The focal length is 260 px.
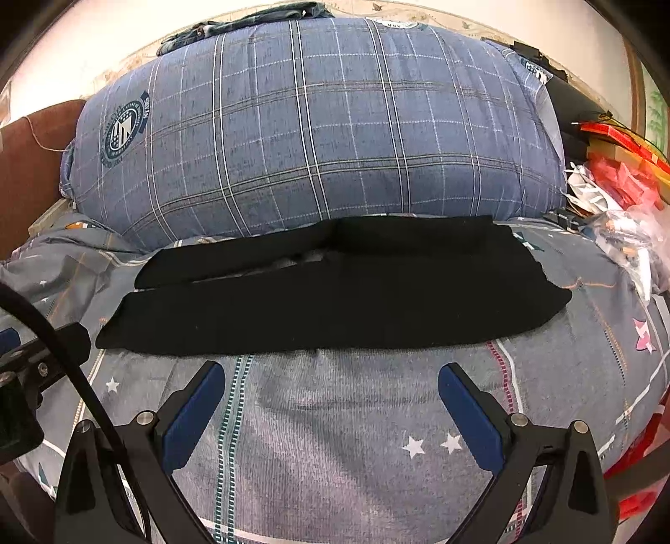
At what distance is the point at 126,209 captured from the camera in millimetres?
400

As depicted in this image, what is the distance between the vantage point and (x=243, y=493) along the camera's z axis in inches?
5.35

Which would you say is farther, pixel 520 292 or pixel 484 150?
pixel 484 150

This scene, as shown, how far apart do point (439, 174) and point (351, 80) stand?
24.1 centimetres

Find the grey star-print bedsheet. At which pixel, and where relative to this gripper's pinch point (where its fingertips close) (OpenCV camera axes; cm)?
(348, 410), offset (1.2, 5.7, 5.3)

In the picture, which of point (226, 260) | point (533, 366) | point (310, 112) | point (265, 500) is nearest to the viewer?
point (265, 500)

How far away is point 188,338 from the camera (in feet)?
0.776

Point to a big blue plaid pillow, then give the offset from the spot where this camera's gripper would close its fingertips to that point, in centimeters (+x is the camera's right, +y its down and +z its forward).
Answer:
[318, 126], offset (-2.2, -32.0, 25.6)

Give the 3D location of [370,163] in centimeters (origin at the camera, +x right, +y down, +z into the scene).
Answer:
(7.0, -22.2, 41.5)

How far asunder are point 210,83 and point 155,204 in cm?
26.4

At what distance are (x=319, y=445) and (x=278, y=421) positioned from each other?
3.7 centimetres

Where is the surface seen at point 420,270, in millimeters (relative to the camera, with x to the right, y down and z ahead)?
(99, -20, 273)

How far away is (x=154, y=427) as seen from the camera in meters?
0.059

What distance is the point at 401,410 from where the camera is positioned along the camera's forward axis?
0.178 m

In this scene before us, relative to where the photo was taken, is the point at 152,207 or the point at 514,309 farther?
the point at 152,207

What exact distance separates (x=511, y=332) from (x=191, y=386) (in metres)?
0.265

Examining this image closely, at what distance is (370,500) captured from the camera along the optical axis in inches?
5.16

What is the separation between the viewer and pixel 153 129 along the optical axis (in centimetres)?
35.0

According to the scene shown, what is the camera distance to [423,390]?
18.7 centimetres
